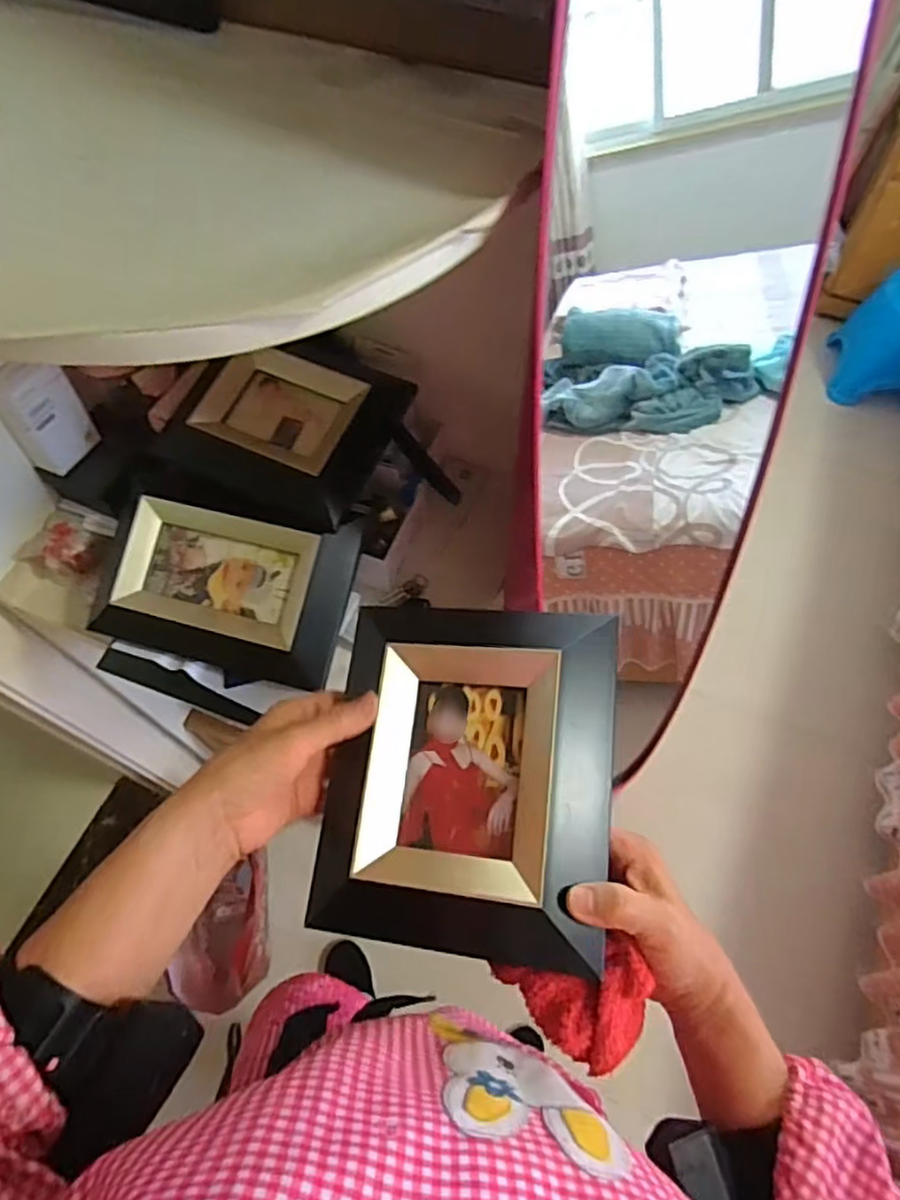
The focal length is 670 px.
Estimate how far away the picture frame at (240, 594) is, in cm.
64.4
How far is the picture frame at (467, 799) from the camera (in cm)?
40.4
